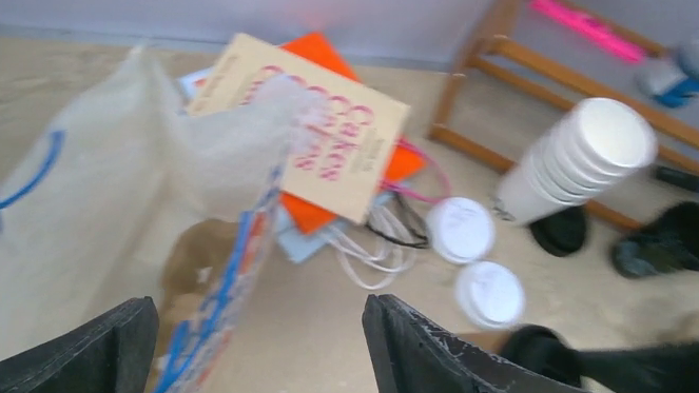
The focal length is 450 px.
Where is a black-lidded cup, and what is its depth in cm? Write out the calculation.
Pixel: (679, 243)
Endpoints: (665, 212), (672, 272)
Span in the image = sqrt((672 - 665)^2 + (272 - 212)^2) = 60 px
Physical span ≈ 7.6 cm
Depth = focal length * physical span / span in the image = 450 * 7.6 / 60 = 57.0 cm
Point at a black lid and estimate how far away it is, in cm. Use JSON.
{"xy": [561, 229], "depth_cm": 62.7}
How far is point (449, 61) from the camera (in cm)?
74.4
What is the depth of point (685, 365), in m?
0.281
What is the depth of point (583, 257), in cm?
64.7
